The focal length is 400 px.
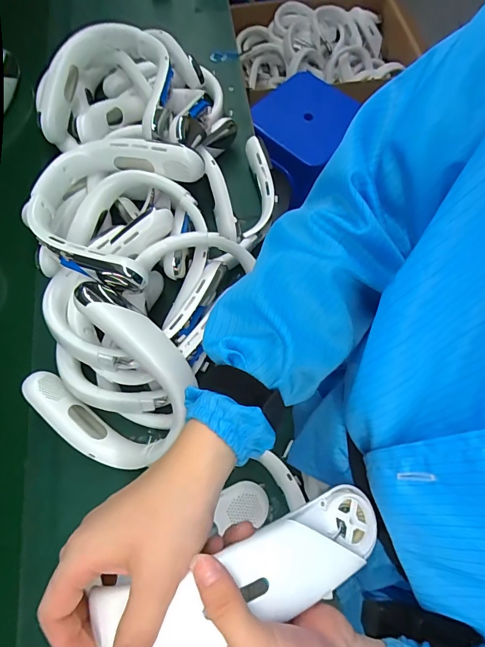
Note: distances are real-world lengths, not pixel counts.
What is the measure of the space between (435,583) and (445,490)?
0.200 ft

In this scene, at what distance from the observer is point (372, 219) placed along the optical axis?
264 mm

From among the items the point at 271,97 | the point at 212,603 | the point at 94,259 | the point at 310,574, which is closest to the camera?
the point at 212,603

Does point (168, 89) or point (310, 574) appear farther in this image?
point (168, 89)

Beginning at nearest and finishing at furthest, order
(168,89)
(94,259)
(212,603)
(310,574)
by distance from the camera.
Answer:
(212,603) < (310,574) < (94,259) < (168,89)

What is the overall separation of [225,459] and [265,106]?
45.05 inches

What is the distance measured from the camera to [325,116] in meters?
1.191

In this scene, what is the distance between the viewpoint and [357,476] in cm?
33.9

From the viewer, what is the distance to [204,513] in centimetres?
22.6

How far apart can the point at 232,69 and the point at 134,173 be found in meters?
0.438

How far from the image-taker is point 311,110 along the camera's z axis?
117.7 cm

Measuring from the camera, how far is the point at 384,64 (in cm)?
163.8

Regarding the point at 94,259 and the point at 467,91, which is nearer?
the point at 467,91

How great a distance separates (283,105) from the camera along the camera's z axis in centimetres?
115.1

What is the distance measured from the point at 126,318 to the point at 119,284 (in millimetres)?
51

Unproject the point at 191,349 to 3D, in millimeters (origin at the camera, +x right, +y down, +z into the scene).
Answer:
(-60, 30, 463)

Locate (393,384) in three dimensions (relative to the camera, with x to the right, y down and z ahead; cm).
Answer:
(9.3, 3.7, 24.3)

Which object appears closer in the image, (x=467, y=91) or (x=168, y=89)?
(x=467, y=91)

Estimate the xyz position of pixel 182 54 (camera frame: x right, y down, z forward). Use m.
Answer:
(-0.099, -0.442, 0.651)

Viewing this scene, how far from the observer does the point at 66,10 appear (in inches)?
36.70

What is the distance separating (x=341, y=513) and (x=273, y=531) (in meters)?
0.061

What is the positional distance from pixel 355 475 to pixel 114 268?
1.050 feet

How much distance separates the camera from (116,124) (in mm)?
678
